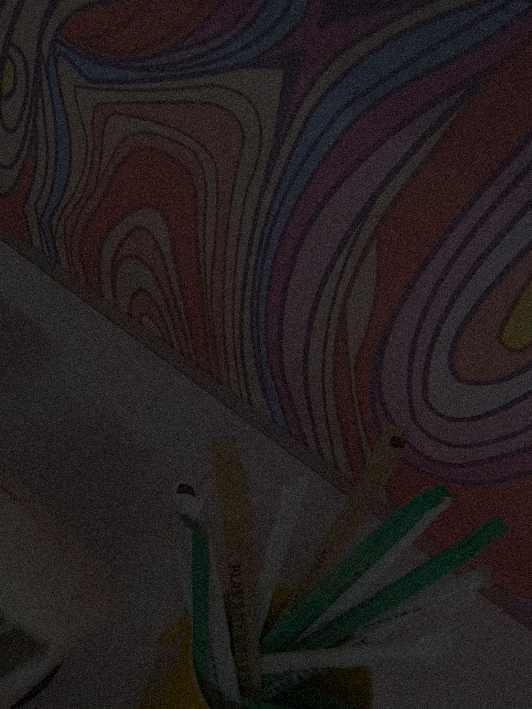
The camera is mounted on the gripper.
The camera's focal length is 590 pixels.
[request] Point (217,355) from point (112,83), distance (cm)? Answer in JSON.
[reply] {"answer_cm": 25.0}
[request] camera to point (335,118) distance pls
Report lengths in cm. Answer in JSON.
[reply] {"answer_cm": 46.7}
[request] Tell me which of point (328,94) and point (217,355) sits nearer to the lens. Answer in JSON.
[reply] {"answer": "point (328,94)"}
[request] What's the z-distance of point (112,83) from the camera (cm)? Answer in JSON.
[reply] {"answer_cm": 53.7}
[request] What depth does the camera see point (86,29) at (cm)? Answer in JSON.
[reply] {"answer_cm": 53.0}
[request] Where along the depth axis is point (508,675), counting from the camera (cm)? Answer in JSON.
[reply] {"answer_cm": 46.2}
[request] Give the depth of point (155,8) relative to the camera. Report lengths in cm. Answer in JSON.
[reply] {"answer_cm": 49.6}
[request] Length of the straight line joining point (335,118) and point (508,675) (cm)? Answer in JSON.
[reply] {"answer_cm": 44.7}
